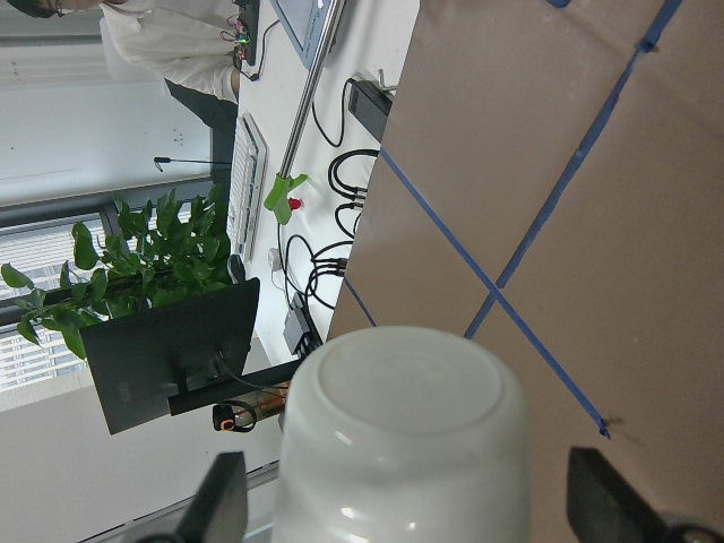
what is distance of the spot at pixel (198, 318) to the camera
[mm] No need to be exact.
Close to 990 mm.
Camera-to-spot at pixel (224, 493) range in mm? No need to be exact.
125 mm.
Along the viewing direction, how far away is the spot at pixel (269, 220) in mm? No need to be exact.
1289 mm.
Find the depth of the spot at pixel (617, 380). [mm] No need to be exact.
Estimated at 425 mm.
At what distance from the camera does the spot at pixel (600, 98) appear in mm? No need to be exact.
Approximately 382 mm.
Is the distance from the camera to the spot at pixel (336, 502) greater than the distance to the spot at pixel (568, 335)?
no
